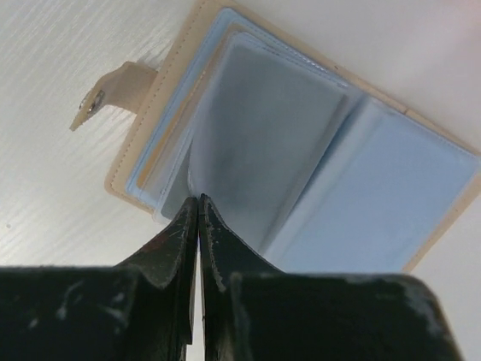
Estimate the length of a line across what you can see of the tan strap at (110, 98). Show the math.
True size ≈ 2.1 cm
Edges: (92, 89), (136, 112)
Apparent size = sqrt((136 - 92)^2 + (112 - 89)^2) = 50 px
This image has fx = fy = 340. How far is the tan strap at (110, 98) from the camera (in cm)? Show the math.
Depth = focal length * true size / apparent size = 340 * 2.1 / 50 = 14.3 cm
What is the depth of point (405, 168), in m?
0.16
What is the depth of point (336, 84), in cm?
14.5
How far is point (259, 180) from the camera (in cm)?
15.4
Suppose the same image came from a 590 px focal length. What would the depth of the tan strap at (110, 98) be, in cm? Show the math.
Depth = focal length * true size / apparent size = 590 * 2.1 / 50 = 24.8 cm
